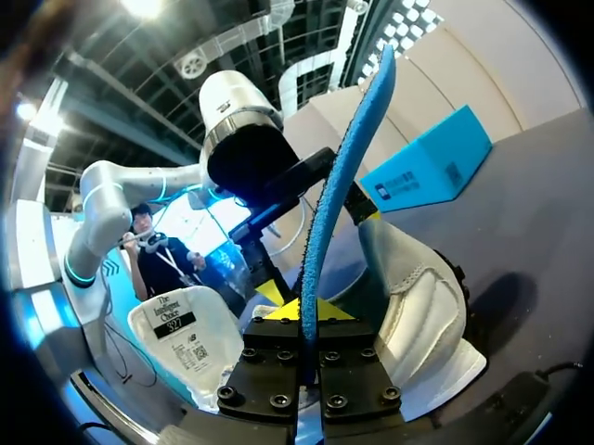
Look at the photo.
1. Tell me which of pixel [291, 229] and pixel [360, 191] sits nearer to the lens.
Going with pixel [360, 191].
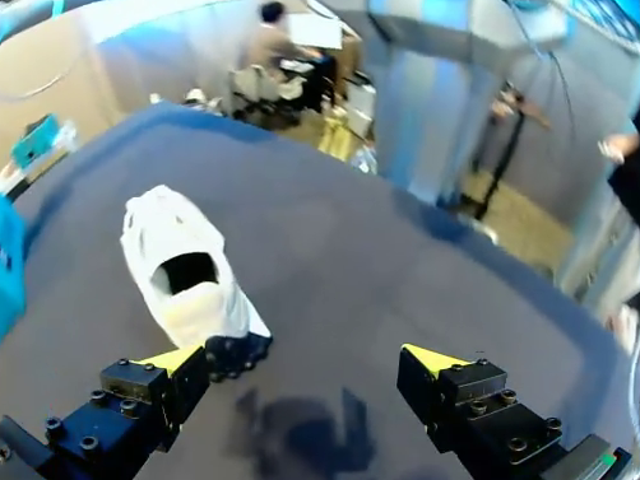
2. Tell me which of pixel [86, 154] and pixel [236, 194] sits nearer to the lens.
Going with pixel [236, 194].
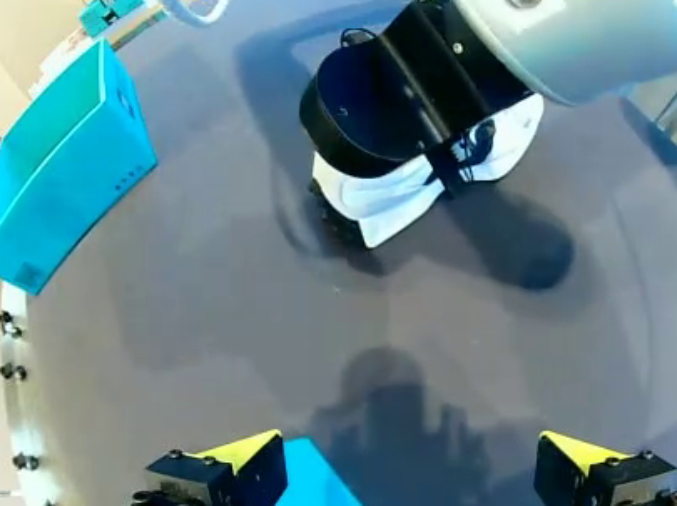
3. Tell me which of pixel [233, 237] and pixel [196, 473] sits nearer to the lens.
Going with pixel [196, 473].
